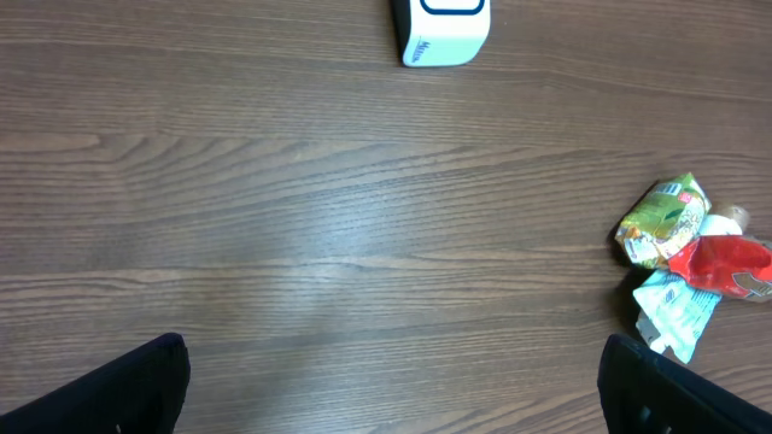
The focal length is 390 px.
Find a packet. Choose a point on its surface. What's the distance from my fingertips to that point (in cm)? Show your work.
Where the fingertips would meet: pixel (383, 356), depth ~ 9.5 cm
Packet: pixel (660, 224), depth ~ 44.7 cm
Forward = object depth - fingertip depth = 44.7 - 9.5 = 35.2 cm
Right of the fingertips ~ 31.5 cm
Down from the fingertips ~ -2.6 cm
Total distance = sqrt(forward**2 + right**2 + down**2) = sqrt(35.2**2 + 31.5**2 + (-2.6)**2) = 47.3 cm
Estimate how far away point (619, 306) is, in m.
0.466
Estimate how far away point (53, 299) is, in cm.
32.5
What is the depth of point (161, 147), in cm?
36.4
